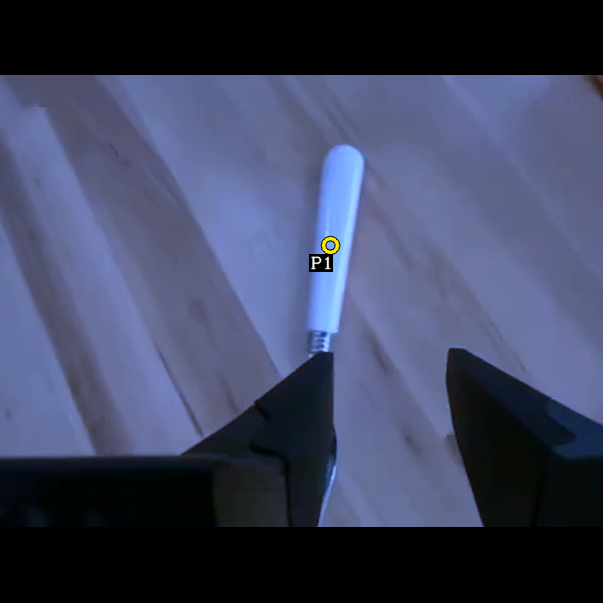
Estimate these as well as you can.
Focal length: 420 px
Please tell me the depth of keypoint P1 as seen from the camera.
0.184m
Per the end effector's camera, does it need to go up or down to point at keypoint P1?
Up
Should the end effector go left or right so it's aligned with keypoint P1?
Left
